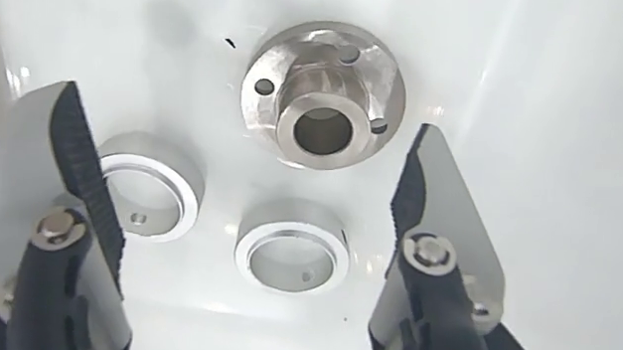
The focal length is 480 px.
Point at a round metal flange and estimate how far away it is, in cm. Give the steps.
Pixel: (289, 248)
Edge pixels: (235, 247), (348, 247)
Size in the image = 348 - 235 = 113 px
Real size: about 4.7 cm
Depth = focal length * real size / size in the image = 480 * 4.7 / 113 = 20.0 cm
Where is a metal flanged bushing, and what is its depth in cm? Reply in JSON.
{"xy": [325, 94], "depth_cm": 14.5}
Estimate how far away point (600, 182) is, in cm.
18.1
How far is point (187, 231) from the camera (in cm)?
20.5
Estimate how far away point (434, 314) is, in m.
0.08
